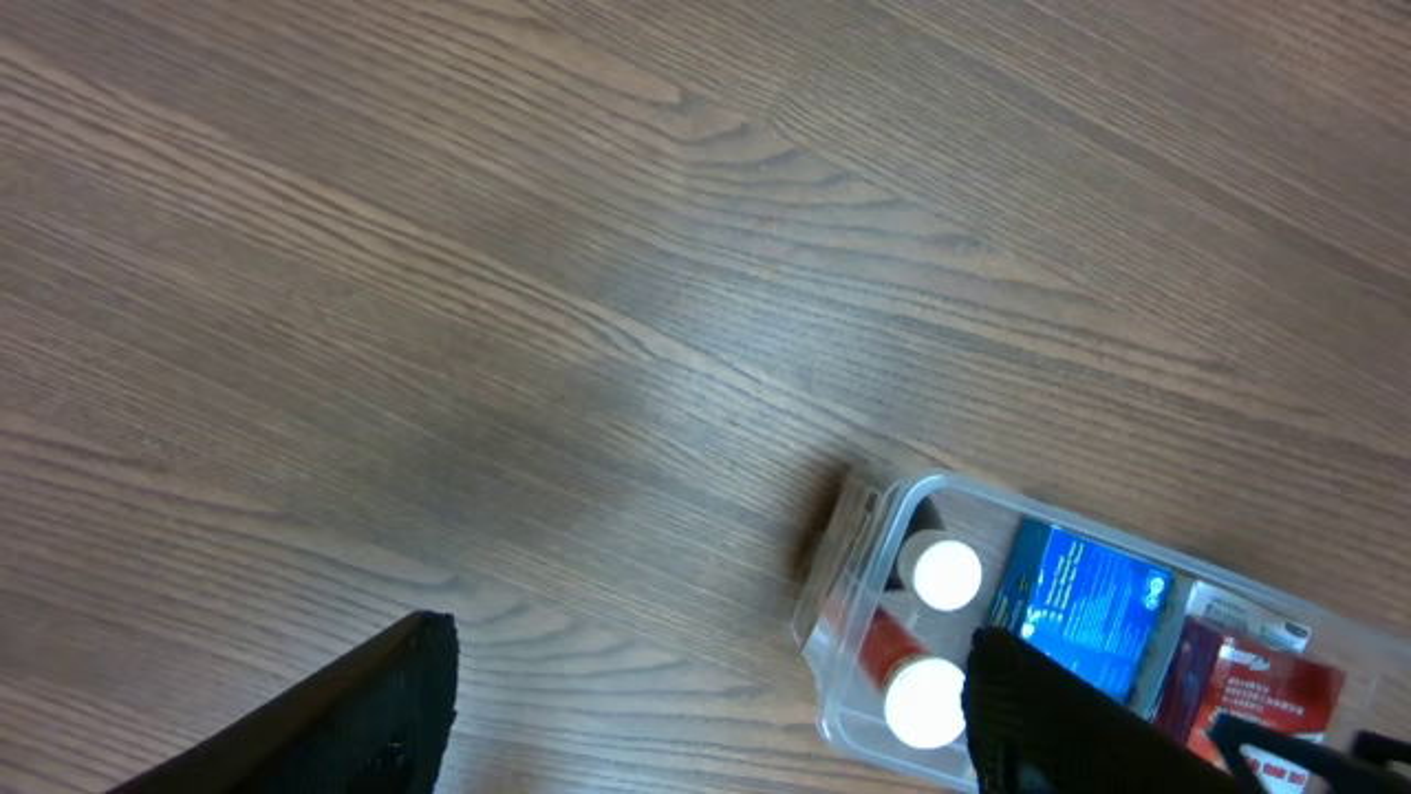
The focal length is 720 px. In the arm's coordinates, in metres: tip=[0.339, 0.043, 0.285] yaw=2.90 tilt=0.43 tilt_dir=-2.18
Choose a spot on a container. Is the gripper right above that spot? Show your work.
Container: at (889, 508)
Spot straight below the gripper: (617, 433)
Offset right in the picture ≈ 0.114 m
Offset up in the picture ≈ -0.024 m
Picture right, in the arm's axes = (cos(yaw), sin(yaw)) = (cos(2.90), sin(2.90)) = (-0.971, 0.239)
Picture up, in the arm's axes = (-sin(yaw), cos(yaw)) = (-0.239, -0.971)
Move = offset right · picture right + offset up · picture up = 0.114 · (-0.971, 0.239) + (-0.024) · (-0.239, -0.971) = (-0.105, 0.051) m
Target = tip + move = (0.339, 0.043) + (-0.105, 0.051) = (0.234, 0.094) m
Distance to move = √((-0.105)² + 0.051²) = 0.117 m
Lined up (within 0.02 m)? 0.117 ≥ 0.02, so no
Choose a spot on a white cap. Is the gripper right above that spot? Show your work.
White cap: at (922, 713)
Spot straight below the gripper: (617, 433)
Offset right in the picture ≈ 0.109 m
Offset up in the picture ≈ -0.094 m
Picture right, in the arm's axes = (cos(yaw), sin(yaw)) = (cos(2.90), sin(2.90)) = (-0.971, 0.239)
Picture up, in the arm's axes = (-sin(yaw), cos(yaw)) = (-0.239, -0.971)
Move = offset right · picture right + offset up · picture up = 0.109 · (-0.971, 0.239) + (-0.094) · (-0.239, -0.971) = (-0.083, 0.117) m
Target = tip + move = (0.339, 0.043) + (-0.083, 0.117) = (0.256, 0.160) m
Distance to move = √((-0.083)² + 0.117²) = 0.143 m
Lined up (within 0.02 m)? 0.143 ≥ 0.02, so no
